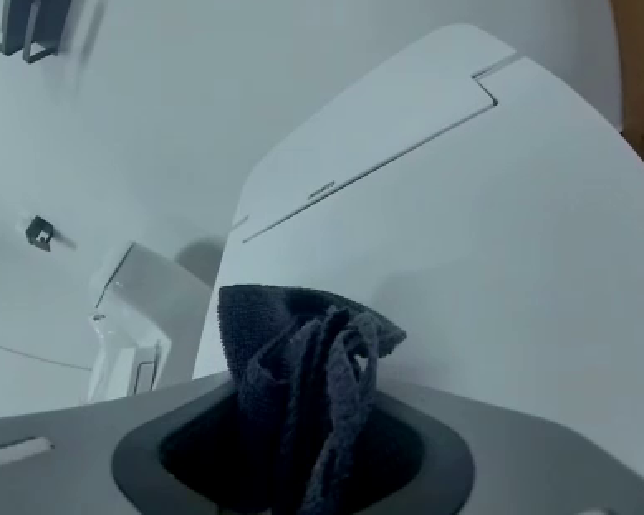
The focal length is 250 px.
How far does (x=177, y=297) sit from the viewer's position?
2.164ft

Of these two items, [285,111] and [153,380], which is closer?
[285,111]

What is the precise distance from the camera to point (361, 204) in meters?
0.20

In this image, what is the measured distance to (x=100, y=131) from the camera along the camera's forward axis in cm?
45.4

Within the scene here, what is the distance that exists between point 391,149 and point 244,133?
399 millimetres

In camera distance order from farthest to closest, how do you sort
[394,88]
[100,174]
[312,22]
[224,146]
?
[100,174] > [224,146] > [312,22] > [394,88]

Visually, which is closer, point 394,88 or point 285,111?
point 394,88

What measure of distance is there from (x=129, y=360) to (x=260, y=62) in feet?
2.60

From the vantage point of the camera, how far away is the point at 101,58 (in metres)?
0.31

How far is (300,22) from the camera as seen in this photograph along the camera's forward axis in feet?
0.99

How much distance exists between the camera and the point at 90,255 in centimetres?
102.5

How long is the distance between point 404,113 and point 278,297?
0.21m

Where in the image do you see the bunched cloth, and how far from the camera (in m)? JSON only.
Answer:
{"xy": [300, 418], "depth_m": 0.079}

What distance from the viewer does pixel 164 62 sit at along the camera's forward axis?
1.118ft

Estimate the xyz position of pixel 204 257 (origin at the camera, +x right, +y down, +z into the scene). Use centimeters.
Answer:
(-45.7, 0.3, 90.7)

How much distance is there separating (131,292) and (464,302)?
0.73 m

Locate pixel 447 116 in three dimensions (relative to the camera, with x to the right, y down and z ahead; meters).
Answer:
(0.102, -0.109, 0.172)

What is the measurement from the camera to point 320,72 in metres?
0.37
